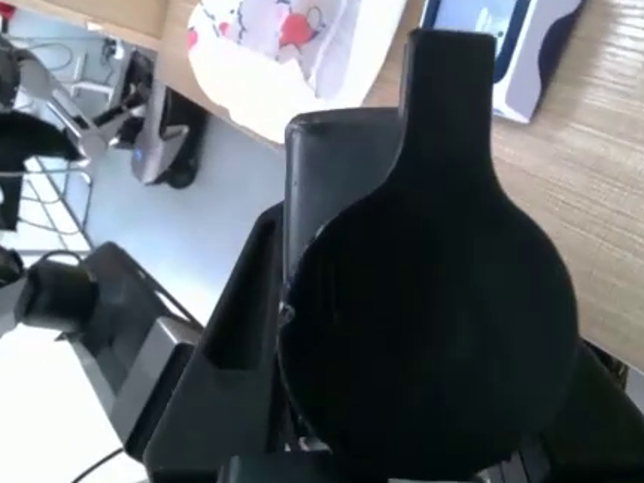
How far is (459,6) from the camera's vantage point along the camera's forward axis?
0.356 metres

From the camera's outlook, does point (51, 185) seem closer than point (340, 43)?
No

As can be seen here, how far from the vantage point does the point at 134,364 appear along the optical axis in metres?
0.521

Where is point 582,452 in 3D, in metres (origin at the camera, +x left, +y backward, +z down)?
(-0.038, -0.070, 0.031)

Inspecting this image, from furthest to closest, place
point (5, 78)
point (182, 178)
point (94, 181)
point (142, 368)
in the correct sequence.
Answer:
point (94, 181)
point (182, 178)
point (5, 78)
point (142, 368)

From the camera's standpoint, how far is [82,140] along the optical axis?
1918 millimetres

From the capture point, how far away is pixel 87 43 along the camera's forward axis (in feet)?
9.080

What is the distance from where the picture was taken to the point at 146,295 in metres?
0.563

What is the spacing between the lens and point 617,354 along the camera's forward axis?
0.332 m

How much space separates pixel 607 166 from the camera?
33.8cm

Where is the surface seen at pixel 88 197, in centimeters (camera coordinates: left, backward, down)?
(146.4, -306.3, -27.6)

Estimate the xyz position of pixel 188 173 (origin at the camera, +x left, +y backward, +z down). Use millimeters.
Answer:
(565, -2073, -288)

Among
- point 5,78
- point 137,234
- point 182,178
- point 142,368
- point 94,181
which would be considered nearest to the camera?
point 142,368

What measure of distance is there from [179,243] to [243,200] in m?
0.514

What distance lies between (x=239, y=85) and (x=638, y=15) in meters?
0.353

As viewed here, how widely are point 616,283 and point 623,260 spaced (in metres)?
0.017

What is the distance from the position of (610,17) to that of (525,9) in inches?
2.82

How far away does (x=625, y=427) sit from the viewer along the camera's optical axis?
7.4cm

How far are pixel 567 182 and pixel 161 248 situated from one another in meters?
2.199

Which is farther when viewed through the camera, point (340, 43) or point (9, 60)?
point (9, 60)

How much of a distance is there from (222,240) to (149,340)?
146.5 centimetres

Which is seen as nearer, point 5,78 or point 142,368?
point 142,368

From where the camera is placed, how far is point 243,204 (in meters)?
1.865
